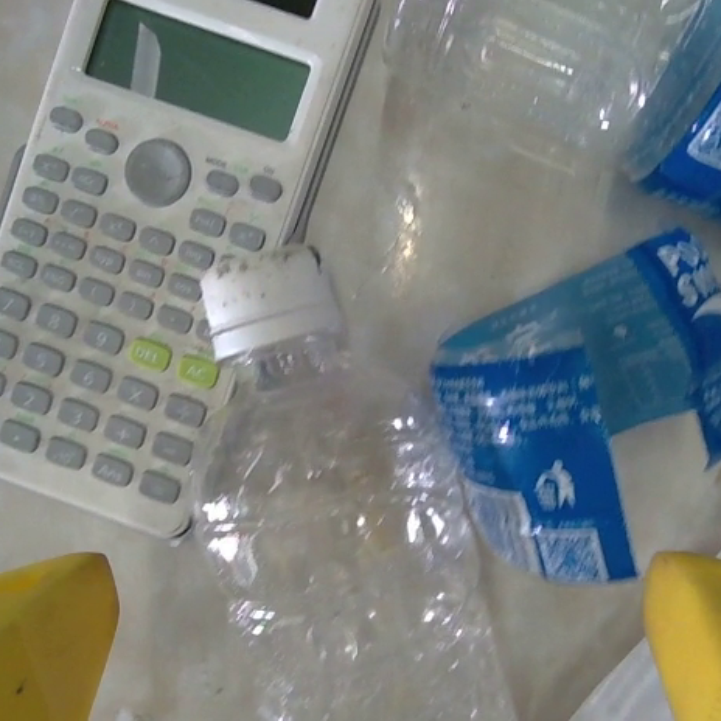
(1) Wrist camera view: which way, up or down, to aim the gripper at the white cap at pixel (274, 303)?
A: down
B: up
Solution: B: up
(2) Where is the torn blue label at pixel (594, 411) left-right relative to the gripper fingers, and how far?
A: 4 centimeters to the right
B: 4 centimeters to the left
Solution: A: 4 centimeters to the right
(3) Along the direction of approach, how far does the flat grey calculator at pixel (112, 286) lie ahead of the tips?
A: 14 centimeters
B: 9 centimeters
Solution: B: 9 centimeters
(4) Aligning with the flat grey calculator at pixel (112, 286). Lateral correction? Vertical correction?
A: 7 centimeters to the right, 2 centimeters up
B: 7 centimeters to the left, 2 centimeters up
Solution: B: 7 centimeters to the left, 2 centimeters up
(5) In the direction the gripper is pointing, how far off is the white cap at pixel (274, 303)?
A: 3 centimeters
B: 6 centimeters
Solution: B: 6 centimeters
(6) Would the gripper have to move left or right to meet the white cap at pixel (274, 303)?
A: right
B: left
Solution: B: left
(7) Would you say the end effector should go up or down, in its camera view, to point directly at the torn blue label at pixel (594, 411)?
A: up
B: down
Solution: A: up
